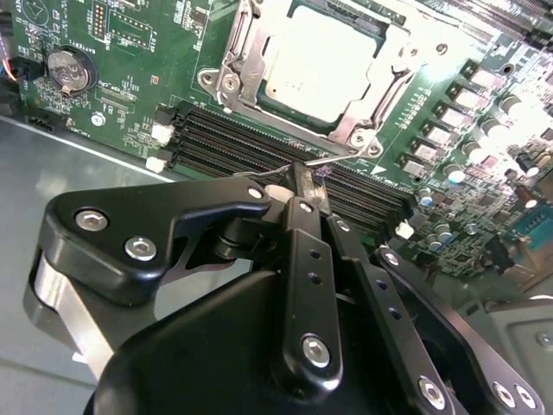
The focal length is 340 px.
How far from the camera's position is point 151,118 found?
18.8cm

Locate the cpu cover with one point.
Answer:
(240, 56)

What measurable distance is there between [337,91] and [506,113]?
3.14 inches

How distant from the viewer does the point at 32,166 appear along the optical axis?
0.17m

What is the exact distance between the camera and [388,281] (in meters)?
0.10

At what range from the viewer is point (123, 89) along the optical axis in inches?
7.04

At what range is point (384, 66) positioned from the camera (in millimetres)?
151

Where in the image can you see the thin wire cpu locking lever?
[270, 171]

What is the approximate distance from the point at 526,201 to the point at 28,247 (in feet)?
0.80

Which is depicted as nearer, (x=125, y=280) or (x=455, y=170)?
(x=125, y=280)

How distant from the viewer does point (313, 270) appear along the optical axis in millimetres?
85

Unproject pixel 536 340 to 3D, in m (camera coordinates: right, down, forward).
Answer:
(0.126, 0.065, 0.164)

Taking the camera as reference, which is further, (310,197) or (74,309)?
(310,197)

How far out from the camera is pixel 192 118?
0.18 meters

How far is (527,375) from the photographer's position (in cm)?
15.7

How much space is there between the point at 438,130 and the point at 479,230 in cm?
8.3

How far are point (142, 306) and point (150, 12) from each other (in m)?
0.14

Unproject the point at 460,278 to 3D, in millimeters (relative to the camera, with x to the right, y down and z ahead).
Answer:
(130, 52, 239)

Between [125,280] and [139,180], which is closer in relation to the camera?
[125,280]
